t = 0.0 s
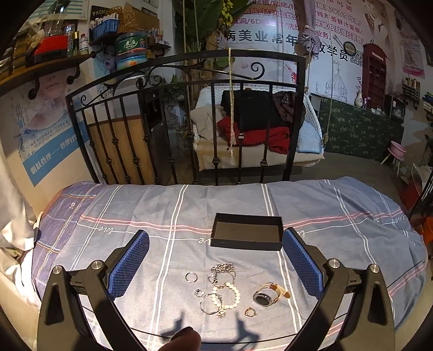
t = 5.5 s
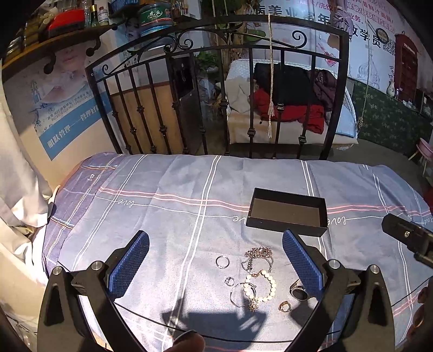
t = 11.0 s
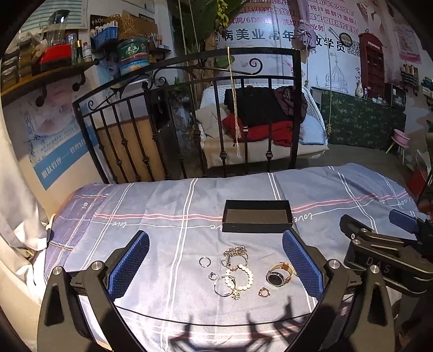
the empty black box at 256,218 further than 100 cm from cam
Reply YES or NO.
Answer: NO
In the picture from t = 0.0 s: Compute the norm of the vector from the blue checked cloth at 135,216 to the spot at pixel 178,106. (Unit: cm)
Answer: 185.1
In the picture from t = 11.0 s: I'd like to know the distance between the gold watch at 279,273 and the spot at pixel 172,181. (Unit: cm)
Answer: 54.3
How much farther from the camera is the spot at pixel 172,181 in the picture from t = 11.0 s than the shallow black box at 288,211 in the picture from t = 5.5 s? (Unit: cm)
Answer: 28.6
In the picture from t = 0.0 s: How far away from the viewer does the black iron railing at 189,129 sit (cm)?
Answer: 70.2
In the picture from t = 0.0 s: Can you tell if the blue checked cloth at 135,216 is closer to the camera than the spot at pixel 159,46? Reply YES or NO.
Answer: YES
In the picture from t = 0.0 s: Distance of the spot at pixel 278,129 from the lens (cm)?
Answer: 125.9
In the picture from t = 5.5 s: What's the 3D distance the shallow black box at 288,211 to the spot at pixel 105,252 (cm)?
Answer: 50.1
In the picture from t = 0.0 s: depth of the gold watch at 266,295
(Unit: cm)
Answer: 28.0
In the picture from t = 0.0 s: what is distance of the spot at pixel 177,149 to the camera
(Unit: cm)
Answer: 200.6
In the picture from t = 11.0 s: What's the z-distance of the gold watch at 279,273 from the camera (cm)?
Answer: 32.2
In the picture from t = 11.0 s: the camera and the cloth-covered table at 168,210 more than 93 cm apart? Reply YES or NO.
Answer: NO
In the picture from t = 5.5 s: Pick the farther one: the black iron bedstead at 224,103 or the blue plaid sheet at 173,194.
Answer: black iron bedstead
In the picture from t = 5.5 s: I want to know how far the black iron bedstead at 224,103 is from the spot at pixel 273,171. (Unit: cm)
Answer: 34.0
